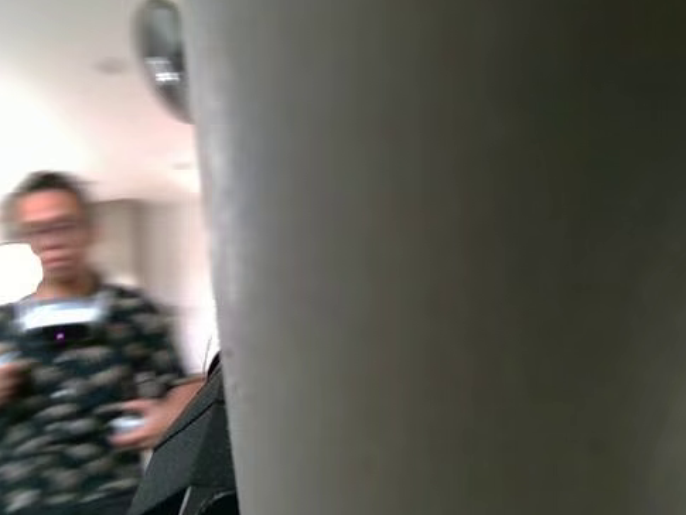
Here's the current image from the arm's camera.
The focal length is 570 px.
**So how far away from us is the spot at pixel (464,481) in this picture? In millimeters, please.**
59 mm.

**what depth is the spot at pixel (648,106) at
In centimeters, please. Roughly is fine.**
5 cm.

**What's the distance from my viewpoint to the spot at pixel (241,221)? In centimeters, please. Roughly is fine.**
6 cm.

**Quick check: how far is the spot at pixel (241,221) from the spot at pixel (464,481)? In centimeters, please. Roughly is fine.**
4 cm.

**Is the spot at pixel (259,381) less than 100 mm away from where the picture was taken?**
Yes.

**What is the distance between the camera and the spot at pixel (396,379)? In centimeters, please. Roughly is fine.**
6 cm.

